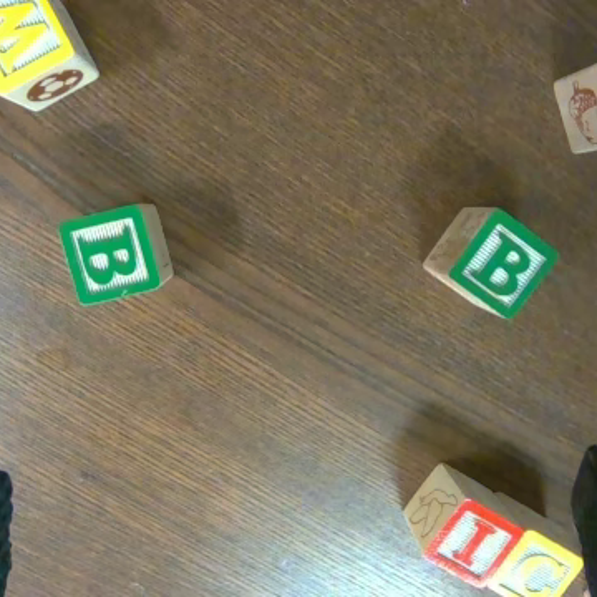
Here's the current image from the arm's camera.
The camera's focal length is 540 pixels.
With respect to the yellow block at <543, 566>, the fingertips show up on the left side of the frame.
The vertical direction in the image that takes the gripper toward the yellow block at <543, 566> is down.
